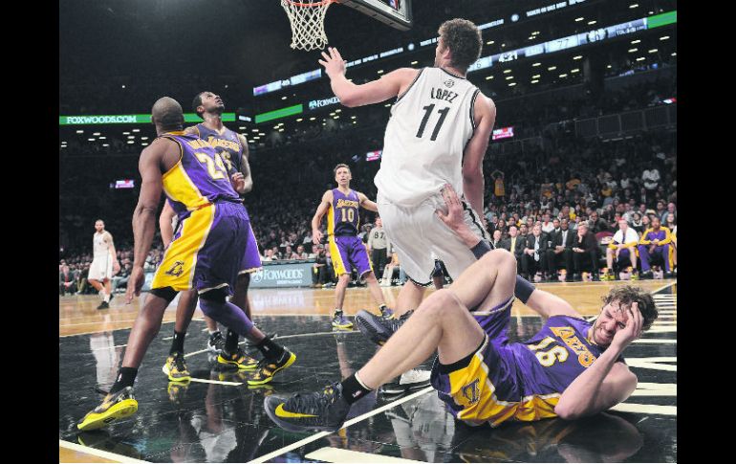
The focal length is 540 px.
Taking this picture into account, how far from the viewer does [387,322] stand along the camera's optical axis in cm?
309

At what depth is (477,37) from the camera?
10.5 feet

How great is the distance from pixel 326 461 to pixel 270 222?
80.4 feet

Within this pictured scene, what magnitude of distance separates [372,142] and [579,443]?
2664 centimetres

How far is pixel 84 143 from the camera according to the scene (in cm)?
3188

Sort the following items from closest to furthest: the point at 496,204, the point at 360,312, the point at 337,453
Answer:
the point at 337,453
the point at 360,312
the point at 496,204

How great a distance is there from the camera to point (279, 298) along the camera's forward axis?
456 inches

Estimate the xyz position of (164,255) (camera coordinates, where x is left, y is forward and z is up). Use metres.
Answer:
(1.31, 3.45, -0.15)

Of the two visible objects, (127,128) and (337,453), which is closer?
(337,453)

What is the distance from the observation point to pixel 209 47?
2838 cm

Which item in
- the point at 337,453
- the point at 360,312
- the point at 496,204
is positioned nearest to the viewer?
the point at 337,453

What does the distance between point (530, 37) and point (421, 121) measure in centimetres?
2216

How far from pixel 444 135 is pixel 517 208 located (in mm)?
14506

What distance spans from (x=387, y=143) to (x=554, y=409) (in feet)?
5.64

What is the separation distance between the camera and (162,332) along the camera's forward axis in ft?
22.1

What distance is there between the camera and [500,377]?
231 centimetres

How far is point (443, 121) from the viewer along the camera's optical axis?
3059 millimetres

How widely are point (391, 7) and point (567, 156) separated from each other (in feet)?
44.2

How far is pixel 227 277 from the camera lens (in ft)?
12.2

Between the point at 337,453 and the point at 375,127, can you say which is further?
the point at 375,127

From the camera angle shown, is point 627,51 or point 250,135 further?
point 250,135

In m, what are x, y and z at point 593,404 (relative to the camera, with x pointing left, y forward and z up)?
(-0.98, 2.34, -0.75)

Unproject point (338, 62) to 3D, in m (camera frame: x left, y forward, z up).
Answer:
(0.18, 3.39, 1.07)
